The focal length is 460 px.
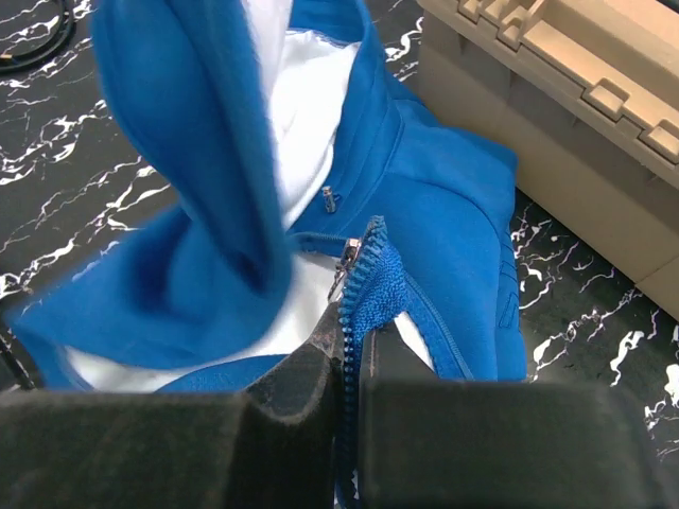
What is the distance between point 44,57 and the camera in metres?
0.556

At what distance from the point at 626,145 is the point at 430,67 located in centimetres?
21.0

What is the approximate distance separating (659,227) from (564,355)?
13.9 centimetres

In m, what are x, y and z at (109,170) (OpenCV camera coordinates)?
(-0.233, -0.086, 0.493)

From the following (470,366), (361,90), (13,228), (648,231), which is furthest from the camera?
(13,228)

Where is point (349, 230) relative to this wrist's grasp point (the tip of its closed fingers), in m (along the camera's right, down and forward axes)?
(0.003, -0.040, 0.250)

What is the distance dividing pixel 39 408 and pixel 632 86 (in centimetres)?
36.5

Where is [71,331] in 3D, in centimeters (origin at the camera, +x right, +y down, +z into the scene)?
(-17.8, 5.2, 32.3)

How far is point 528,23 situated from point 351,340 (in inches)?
11.94

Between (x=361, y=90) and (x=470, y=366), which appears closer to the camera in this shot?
(x=470, y=366)

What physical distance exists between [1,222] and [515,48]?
488 mm

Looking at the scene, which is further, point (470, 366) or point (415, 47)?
point (415, 47)

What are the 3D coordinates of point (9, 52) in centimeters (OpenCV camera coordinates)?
(-37.4, -23.0, 56.0)

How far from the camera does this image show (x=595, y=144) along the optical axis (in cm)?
35.6

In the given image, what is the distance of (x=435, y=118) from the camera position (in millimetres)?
481

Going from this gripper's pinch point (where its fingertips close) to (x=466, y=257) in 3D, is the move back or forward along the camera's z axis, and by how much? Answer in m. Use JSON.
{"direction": "forward", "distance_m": 0.192}

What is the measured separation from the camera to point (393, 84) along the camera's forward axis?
0.469 m

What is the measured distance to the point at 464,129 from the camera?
440 millimetres

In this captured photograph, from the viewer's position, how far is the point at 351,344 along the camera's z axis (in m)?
0.109

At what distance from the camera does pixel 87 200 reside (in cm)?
47.7

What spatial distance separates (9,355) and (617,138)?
0.519m

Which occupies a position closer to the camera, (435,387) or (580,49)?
(435,387)

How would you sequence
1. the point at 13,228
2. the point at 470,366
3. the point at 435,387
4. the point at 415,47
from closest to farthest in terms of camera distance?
the point at 435,387 → the point at 470,366 → the point at 13,228 → the point at 415,47

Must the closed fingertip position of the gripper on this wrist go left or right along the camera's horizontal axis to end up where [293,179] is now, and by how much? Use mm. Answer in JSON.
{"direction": "left", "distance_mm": 45}

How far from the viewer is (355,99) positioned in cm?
43.1

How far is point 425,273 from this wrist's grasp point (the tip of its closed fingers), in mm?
207

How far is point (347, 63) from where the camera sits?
46.5cm
